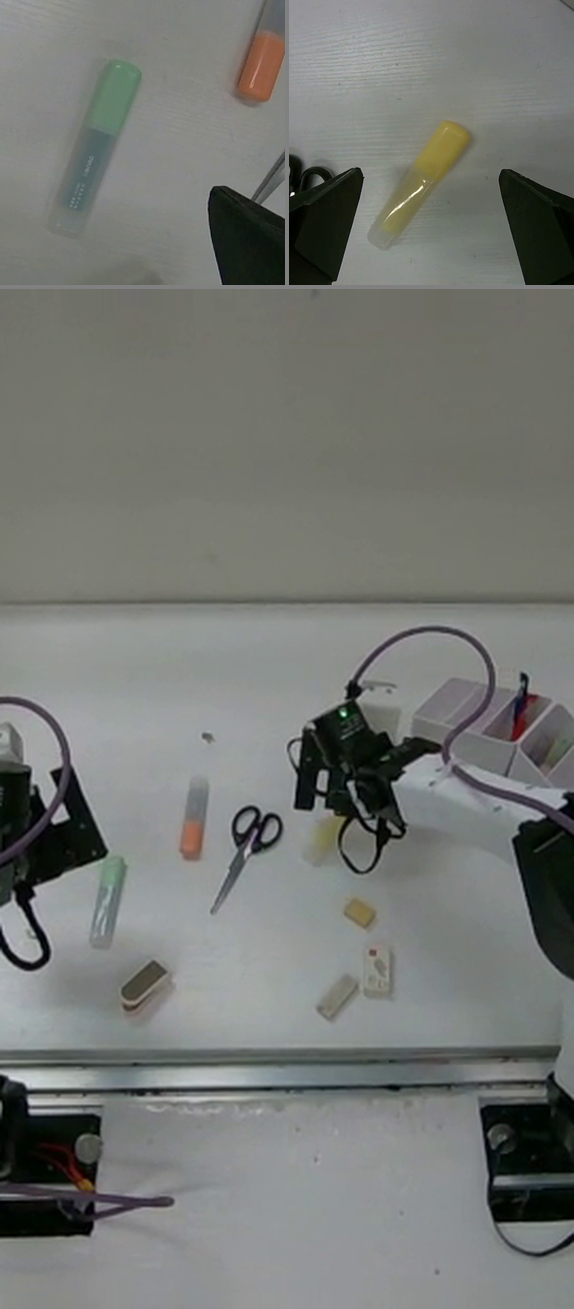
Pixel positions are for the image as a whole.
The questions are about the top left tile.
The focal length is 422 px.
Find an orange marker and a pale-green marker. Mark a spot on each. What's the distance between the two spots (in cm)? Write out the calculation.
Orange marker: pixel (276, 19), depth ≈ 28.1 cm
Pale-green marker: pixel (96, 146), depth ≈ 26.5 cm
Difference across the image ≈ 14.8 cm
Depth difference = 28.1 - 26.5 = 1.6 cm
Distance = sqrt(difference across the image^2 + depth difference^2) = sqrt(14.8^2 + 1.6^2) = 14.9 cm
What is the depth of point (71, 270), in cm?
28.6
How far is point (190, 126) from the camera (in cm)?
29.1
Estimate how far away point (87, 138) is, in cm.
26.4
